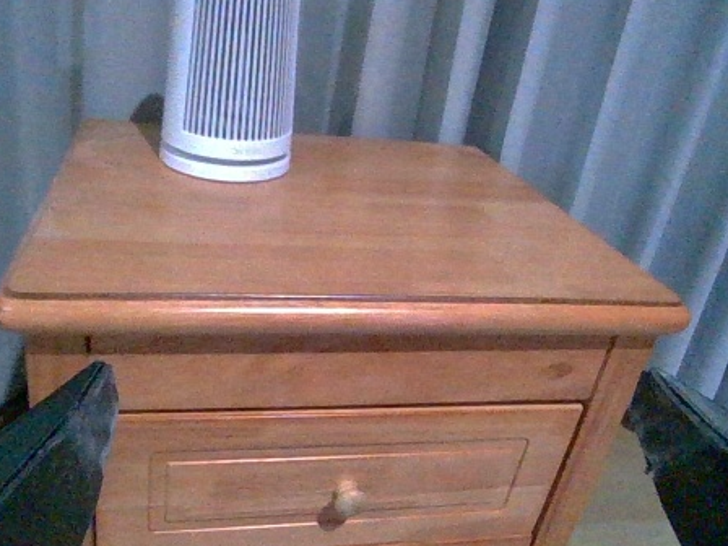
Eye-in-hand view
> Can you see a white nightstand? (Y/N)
N
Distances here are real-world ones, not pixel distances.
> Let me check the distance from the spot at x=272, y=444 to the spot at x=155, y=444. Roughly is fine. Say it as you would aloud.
eighty millimetres
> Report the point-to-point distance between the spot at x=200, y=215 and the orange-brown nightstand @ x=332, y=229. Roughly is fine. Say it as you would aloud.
one hundred three millimetres
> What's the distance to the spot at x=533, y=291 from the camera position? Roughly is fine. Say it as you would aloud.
four hundred sixty-four millimetres
